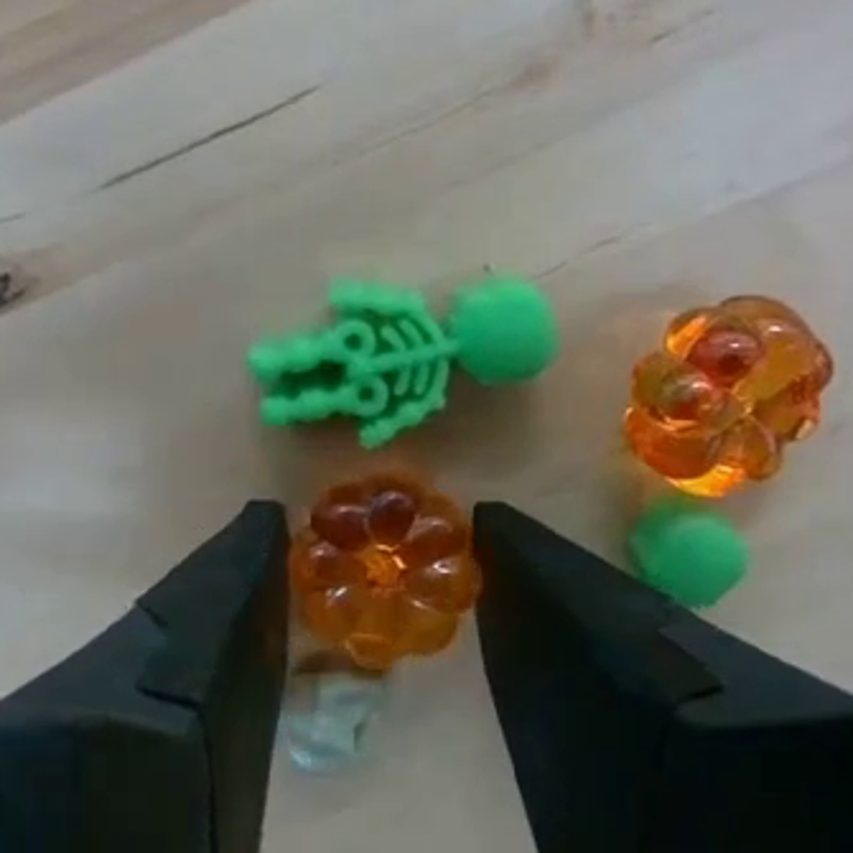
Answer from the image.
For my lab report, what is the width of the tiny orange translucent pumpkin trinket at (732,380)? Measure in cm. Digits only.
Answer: 2.2
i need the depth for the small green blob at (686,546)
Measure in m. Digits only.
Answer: 0.093
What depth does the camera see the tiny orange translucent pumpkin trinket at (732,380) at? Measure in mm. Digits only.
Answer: 87
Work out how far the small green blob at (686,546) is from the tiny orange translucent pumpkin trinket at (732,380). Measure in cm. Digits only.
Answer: 2.0
